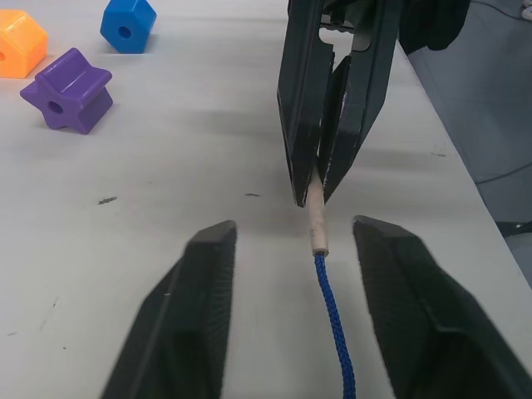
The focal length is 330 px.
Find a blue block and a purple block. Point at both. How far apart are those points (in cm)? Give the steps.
Blue block: at (128, 21), depth ≈ 20.2 cm
Purple block: at (69, 91), depth ≈ 15.8 cm
Offset across the image ≈ 5.9 cm
Depth offset = 20.2 - 15.8 = 4.4 cm
Straight-line distance = √(offset across the image² + depth offset²) = √(5.9² + 4.4²) = 7.4 cm
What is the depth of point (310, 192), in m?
0.105
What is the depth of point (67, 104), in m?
0.155
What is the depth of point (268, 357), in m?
0.102
